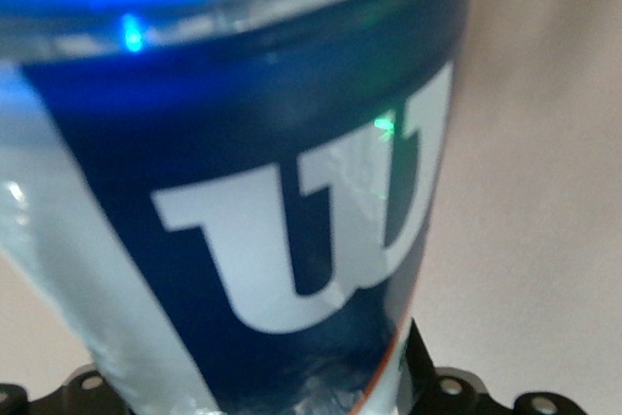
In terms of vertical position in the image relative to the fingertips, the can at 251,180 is further up.
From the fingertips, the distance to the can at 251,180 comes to 7.9 centimetres.
